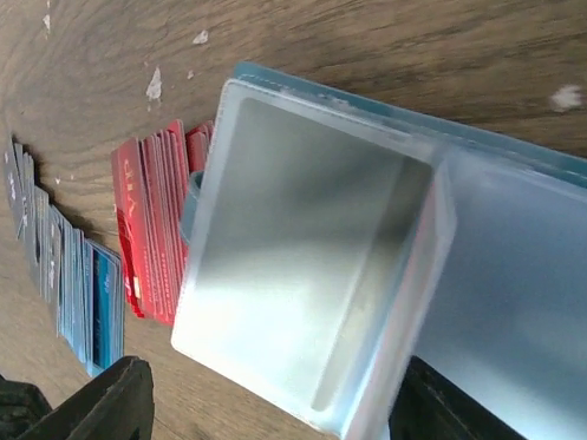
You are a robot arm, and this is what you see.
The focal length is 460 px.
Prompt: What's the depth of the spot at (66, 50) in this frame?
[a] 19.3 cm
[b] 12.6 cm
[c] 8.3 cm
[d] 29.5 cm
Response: d

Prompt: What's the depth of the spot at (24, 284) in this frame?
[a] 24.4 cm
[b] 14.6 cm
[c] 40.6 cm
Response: c

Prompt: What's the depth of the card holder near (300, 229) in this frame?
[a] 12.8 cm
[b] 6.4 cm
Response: a

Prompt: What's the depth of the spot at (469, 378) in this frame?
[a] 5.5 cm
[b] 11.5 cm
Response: b

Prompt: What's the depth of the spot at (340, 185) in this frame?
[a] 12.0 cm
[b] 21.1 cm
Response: a

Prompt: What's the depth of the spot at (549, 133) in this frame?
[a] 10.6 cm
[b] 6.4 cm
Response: a

